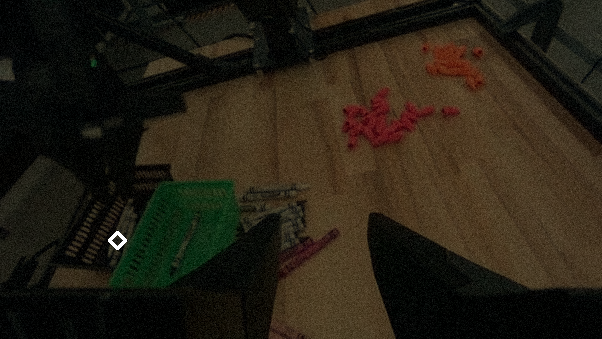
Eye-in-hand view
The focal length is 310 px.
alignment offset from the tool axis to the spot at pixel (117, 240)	26 cm to the left; 18 cm down
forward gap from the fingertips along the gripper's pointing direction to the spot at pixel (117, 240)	27 cm
